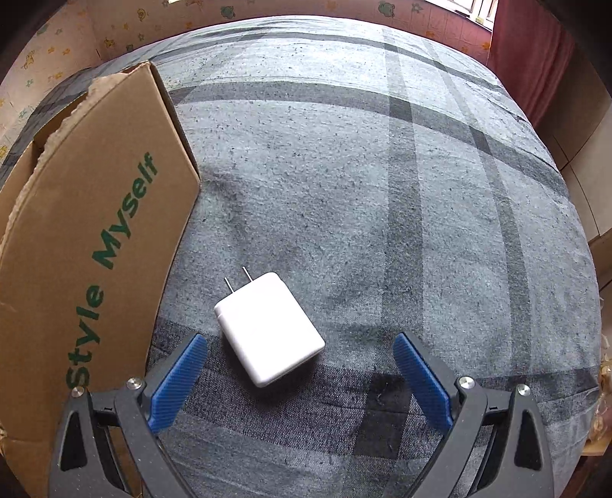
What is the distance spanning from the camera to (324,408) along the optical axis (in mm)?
116

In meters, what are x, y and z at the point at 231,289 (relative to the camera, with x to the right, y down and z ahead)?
(-0.043, 0.014, 0.140)

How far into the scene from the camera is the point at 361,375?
4.80 inches

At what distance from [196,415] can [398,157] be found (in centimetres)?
25.0

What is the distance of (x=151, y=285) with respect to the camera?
123 millimetres

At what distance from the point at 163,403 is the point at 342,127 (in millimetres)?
243

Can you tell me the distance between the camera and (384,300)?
0.450ft

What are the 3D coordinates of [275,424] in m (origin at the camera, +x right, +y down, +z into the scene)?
(-0.015, 0.090, 0.111)

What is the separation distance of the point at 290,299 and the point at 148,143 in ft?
0.384

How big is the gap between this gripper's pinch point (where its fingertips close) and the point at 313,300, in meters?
0.019

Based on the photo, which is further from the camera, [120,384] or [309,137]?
[309,137]

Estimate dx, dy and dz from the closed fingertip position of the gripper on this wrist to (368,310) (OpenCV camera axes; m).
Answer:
(0.039, -0.010, 0.006)

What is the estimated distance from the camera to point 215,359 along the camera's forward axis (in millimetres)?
125

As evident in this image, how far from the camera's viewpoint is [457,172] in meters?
0.177

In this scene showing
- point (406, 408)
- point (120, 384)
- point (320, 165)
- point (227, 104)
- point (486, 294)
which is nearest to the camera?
point (120, 384)

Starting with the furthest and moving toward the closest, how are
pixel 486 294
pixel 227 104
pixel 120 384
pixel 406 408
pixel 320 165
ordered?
pixel 227 104, pixel 320 165, pixel 486 294, pixel 406 408, pixel 120 384

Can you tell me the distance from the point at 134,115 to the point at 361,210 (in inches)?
6.11

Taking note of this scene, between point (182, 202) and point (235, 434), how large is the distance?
15.4 cm

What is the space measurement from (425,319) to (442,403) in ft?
0.251

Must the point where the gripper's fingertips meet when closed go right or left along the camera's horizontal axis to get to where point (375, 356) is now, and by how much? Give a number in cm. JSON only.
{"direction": "right", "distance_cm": 4.1}

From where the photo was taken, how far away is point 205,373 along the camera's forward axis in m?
0.122

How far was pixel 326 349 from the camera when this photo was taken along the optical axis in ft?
0.425

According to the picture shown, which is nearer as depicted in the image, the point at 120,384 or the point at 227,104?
the point at 120,384

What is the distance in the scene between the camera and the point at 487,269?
0.141 m

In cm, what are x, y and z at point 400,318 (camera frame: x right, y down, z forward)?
(6.0, 3.2, 13.2)

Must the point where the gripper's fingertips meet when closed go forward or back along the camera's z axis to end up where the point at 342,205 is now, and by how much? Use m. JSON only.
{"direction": "forward", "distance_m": 0.033}

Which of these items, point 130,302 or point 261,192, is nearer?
point 130,302
